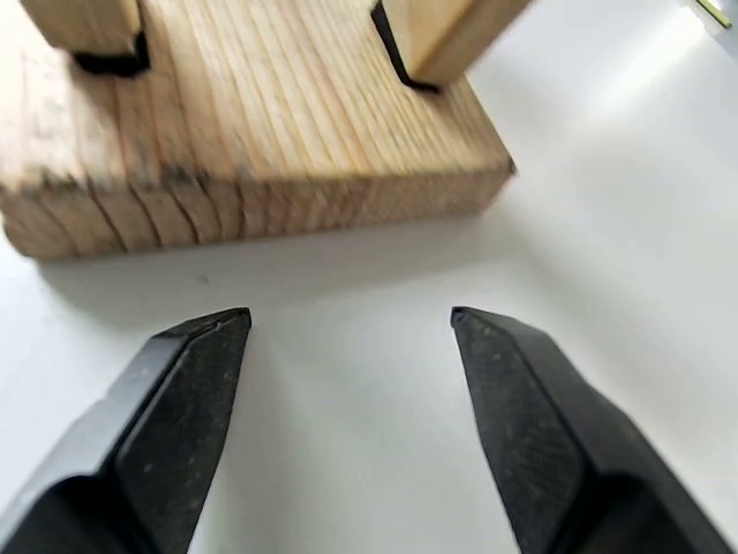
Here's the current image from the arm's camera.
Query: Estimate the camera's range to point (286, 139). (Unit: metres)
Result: 0.101 m
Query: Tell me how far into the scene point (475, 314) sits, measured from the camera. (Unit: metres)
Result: 0.089 m
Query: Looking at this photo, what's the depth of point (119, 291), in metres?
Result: 0.095 m
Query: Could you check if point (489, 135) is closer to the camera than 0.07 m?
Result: no
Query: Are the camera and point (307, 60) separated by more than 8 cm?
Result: yes
